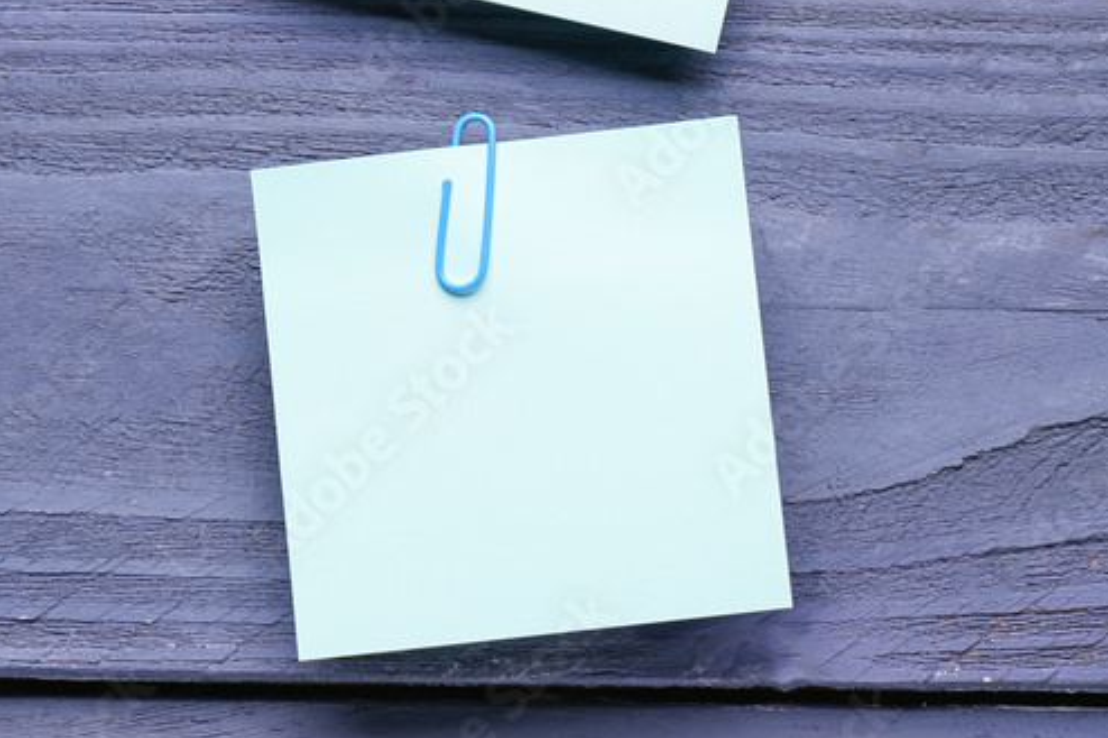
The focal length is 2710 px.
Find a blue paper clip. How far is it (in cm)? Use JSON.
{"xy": [485, 214], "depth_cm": 41.1}
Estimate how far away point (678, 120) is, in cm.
41.9
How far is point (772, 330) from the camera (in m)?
0.42
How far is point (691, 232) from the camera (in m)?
0.41
